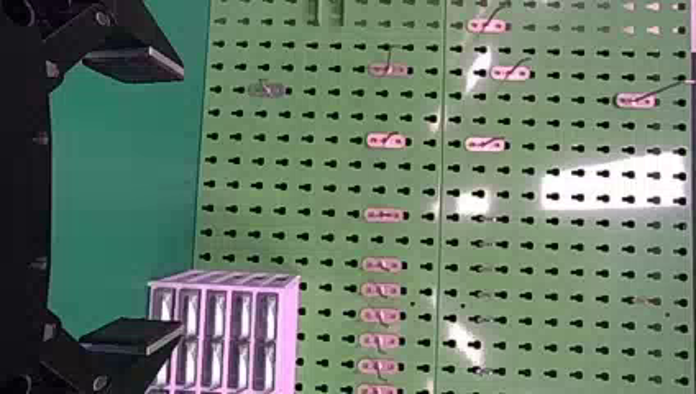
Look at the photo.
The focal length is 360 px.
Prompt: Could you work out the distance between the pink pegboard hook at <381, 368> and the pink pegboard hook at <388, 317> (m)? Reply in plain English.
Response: The pink pegboard hook at <381, 368> and the pink pegboard hook at <388, 317> sit about 0.101 m from each other.

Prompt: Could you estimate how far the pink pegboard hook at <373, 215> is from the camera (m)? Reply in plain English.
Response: The pink pegboard hook at <373, 215> sits 0.714 m from the camera.

